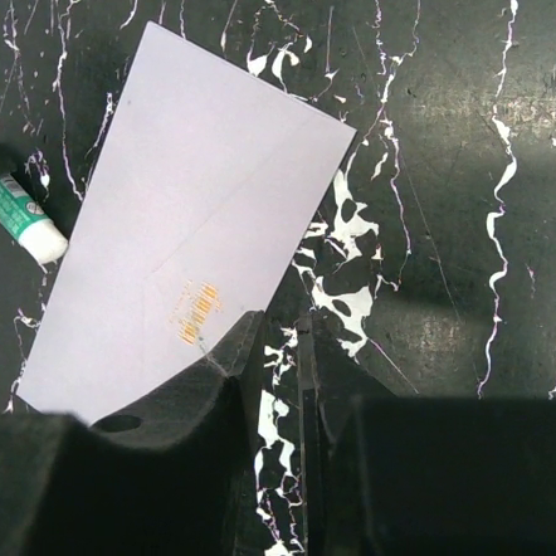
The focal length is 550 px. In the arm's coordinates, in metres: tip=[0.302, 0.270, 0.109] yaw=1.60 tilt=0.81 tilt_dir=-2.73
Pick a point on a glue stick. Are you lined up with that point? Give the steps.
Glue stick: pixel (22, 216)
Where the gripper would land if lowered straight down: (364, 273)
Offset right in the image ≈ -0.171 m
Offset up in the image ≈ 0.022 m
Image right, in the arm's axes = (cos(yaw), sin(yaw)) = (cos(1.60), sin(1.60)) = (-0.029, 1.000)
Image up, in the arm's axes = (-sin(yaw), cos(yaw)) = (-1.000, -0.029)
Move = offset right · image right + offset up · image up = -0.171 · (-0.029, 1.000) + 0.022 · (-1.000, -0.029) = (-0.017, -0.172) m
Goal = tip + move = (0.302, 0.270) + (-0.017, -0.172) = (0.285, 0.098) m
Length of the move = √((-0.017)² + (-0.172)²) = 0.173 m
Lined up (within 0.02 m)? 0.173 ≥ 0.02, so no
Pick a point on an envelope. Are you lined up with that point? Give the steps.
Envelope: pixel (222, 154)
Where the gripper would land if lowered straight down: (364, 273)
Offset right in the image ≈ -0.065 m
Offset up in the image ≈ 0.052 m
Image right, in the arm's axes = (cos(yaw), sin(yaw)) = (cos(1.60), sin(1.60)) = (-0.029, 1.000)
Image up, in the arm's axes = (-sin(yaw), cos(yaw)) = (-1.000, -0.029)
Move = offset right · image right + offset up · image up = -0.065 · (-0.029, 1.000) + 0.052 · (-1.000, -0.029) = (-0.050, -0.067) m
Goal = tip + move = (0.302, 0.270) + (-0.050, -0.067) = (0.252, 0.203) m
Length of the move = √((-0.050)² + (-0.067)²) = 0.084 m
Lined up (within 0.02 m)? 0.084 ≥ 0.02, so no
